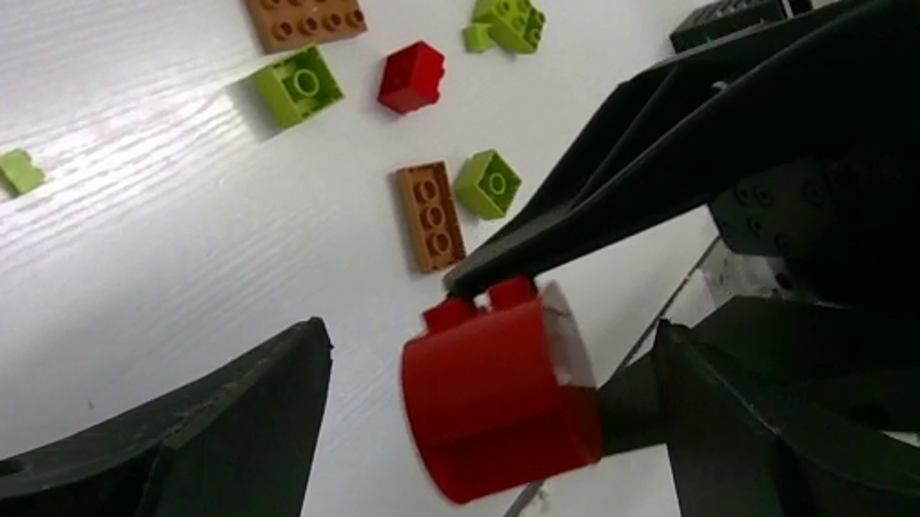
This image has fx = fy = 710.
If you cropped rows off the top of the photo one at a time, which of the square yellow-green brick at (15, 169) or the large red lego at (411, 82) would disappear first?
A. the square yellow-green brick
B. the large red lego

B

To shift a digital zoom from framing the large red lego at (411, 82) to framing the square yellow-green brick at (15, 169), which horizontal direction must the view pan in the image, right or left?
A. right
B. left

B

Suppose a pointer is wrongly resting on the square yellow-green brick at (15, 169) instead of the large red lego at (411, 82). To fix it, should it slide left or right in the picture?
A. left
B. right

B

